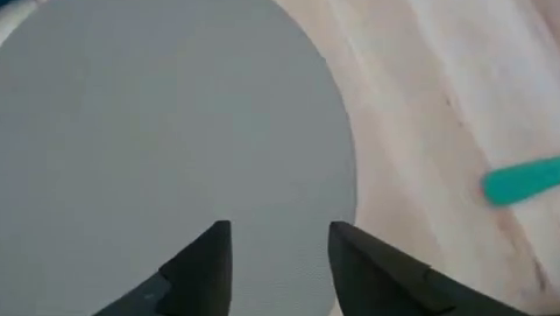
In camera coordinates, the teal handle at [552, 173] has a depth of 8.8 in.
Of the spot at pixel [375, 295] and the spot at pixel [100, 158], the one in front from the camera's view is the spot at pixel [375, 295].
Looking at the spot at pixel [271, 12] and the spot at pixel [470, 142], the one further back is the spot at pixel [271, 12].
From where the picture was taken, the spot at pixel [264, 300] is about 9.7 in away.
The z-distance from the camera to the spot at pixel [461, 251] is 8.9 in.
